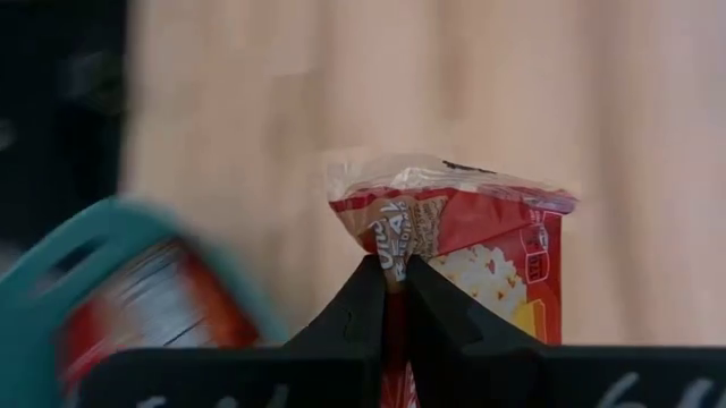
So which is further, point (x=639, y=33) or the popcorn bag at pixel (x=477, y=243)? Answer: point (x=639, y=33)
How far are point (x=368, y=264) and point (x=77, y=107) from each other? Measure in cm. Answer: 43.1 centimeters
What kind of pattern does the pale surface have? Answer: Wood grain
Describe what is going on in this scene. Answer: A black gripper is holding a red bag with a picture of popcorn on it above a pale wooden surface. To the left is a blurry teal container with a red and white item inside, and there is a dark area in the upper left corner.
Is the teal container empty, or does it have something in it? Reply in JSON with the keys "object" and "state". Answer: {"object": "teal container", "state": "has something in it"}
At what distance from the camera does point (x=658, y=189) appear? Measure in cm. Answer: 31.8 centimeters
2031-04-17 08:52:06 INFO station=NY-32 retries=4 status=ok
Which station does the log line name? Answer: NY-32
